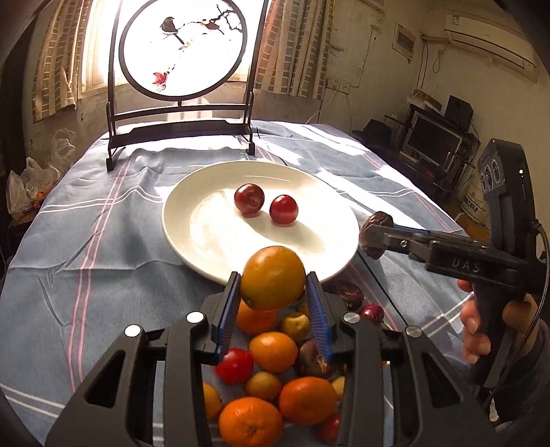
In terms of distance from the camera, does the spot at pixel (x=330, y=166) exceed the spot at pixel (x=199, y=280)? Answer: Yes.
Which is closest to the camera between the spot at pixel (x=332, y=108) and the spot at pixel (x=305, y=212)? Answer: That would be the spot at pixel (x=305, y=212).
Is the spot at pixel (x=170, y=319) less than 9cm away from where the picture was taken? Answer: No.
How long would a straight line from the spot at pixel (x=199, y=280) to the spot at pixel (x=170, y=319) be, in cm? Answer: Straight line: 5.2cm.
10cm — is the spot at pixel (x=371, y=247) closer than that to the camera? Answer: No.
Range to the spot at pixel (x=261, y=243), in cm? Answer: The depth is 25.6cm.
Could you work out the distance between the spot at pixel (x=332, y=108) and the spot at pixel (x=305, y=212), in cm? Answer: ~123.5cm
